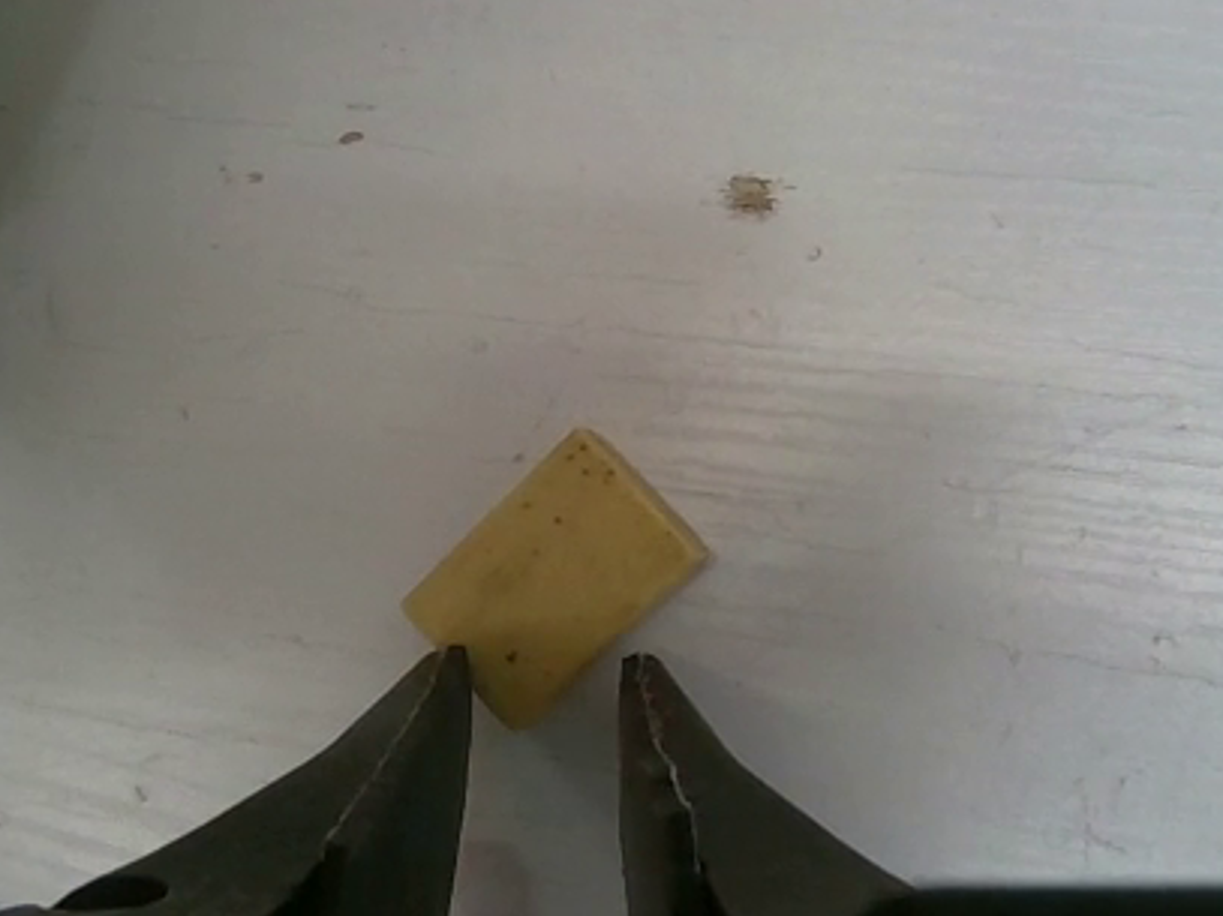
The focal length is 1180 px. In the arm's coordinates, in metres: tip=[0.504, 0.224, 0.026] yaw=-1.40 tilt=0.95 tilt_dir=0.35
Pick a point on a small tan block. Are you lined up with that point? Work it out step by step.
Small tan block: at (557, 578)
Spot straight below the gripper: (548, 684)
Gap right in the picture: about 0.001 m
Gap up in the picture: about 0.013 m
Picture right, in the arm's axes = (cos(yaw), sin(yaw)) = (cos(-1.40), sin(-1.40)) = (0.170, -0.985)
Picture up, in the arm's axes = (-sin(yaw), cos(yaw)) = (0.985, 0.170)
Move = gap right * picture right + gap up * picture up = 0.001 * (0.170, -0.985) + 0.013 * (0.985, 0.170) = (0.013, 0.001) m
Goal = tip + move = (0.504, 0.224) + (0.013, 0.001) = (0.517, 0.225) m
Distance to move = sqrt(0.013^2 + 0.001^2) = 0.013 m
Lined up (within 0.02 m)? 0.013 < 0.02, so yes
